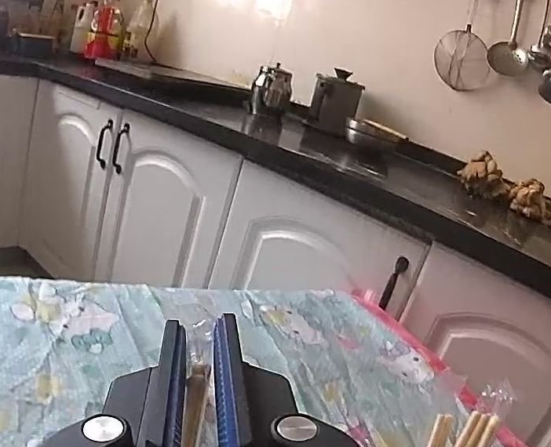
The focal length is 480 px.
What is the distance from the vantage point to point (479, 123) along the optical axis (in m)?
1.16

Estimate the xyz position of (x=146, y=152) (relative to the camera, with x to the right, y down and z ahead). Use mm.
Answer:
(-292, -163, 1069)

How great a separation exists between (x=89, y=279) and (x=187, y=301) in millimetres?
797

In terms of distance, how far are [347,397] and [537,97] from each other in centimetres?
95.5

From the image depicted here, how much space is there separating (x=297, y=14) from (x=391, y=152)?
569mm

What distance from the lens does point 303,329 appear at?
60.4 cm

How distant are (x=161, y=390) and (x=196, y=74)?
1.71 m

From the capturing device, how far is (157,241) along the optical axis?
42.73 inches

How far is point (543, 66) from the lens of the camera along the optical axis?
1036mm

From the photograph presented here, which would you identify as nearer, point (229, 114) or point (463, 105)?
point (229, 114)

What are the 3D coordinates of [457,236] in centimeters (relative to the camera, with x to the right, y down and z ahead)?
(27.0, 1.9, 67.7)

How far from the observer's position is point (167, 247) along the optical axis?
1068mm

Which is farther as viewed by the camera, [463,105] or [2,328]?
[463,105]

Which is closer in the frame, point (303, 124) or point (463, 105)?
point (463, 105)

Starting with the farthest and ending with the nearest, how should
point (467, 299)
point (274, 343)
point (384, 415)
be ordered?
point (467, 299)
point (274, 343)
point (384, 415)

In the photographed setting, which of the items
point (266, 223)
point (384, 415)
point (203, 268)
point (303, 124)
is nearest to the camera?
point (384, 415)

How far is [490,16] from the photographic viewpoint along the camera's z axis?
1096 mm

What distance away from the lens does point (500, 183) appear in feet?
3.29

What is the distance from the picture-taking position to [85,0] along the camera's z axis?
70.17 inches

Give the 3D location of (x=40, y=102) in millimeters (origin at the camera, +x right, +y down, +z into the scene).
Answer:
(-705, -375, 1316)

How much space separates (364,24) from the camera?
1305 mm

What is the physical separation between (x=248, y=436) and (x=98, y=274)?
4.142 feet

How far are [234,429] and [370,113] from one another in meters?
1.32
